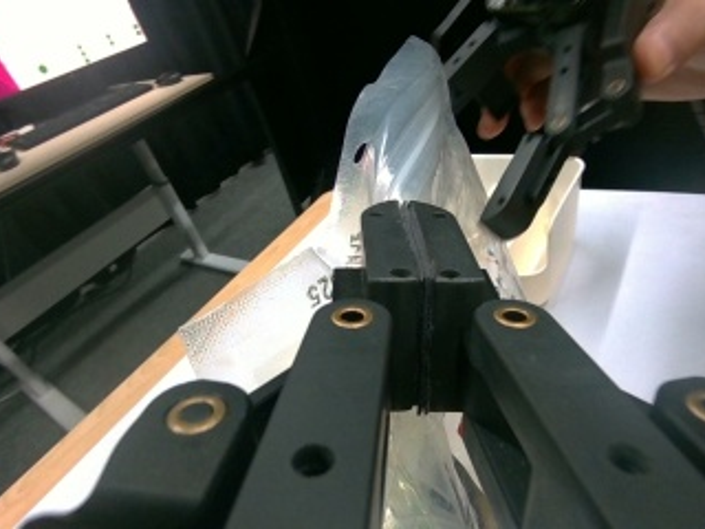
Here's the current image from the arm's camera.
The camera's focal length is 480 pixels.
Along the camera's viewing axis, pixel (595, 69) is 18 cm out.
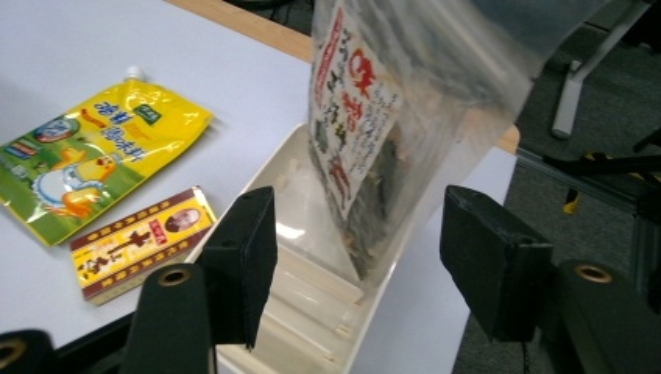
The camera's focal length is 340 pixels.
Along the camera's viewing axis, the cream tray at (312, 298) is 30 cm out.
